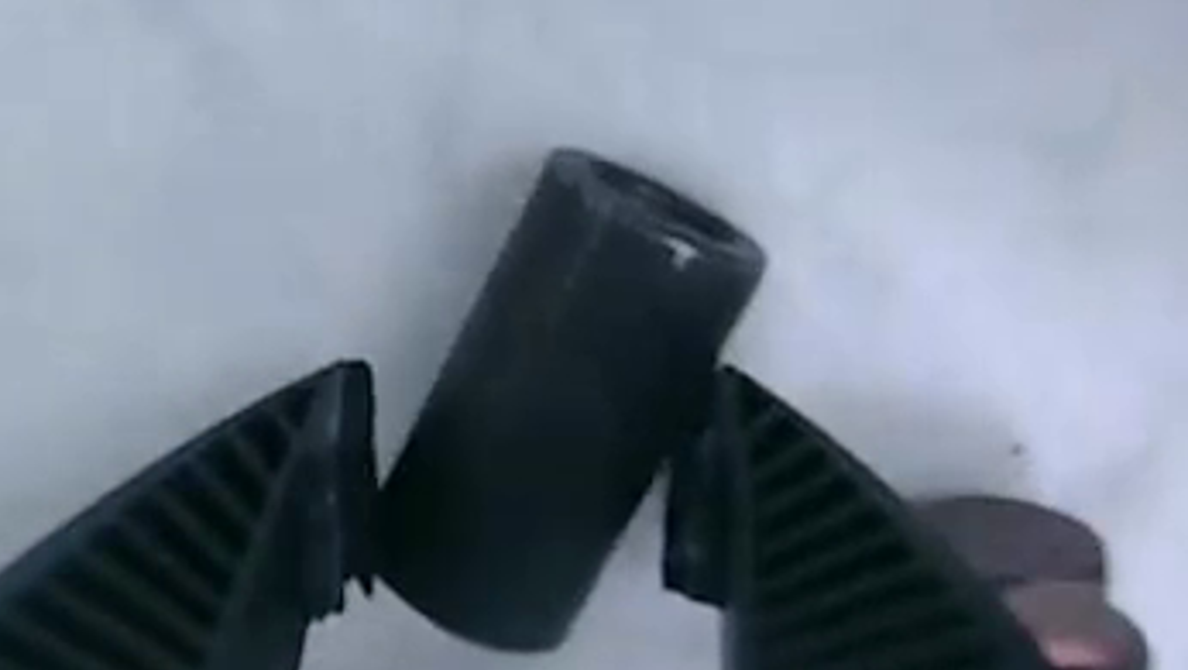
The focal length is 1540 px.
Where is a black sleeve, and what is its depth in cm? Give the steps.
Pixel: (571, 335)
Edges: (452, 630), (676, 193)
Size in the image = √((676 − 452)² + (630 − 193)²) = 491 px
Physical size ≈ 4.0 cm
Depth = focal length × physical size ÷ size in the image = 1540 × 4.0 ÷ 491 = 12.5 cm
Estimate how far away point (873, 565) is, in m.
0.100
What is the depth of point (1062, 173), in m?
0.121
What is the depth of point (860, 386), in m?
0.126
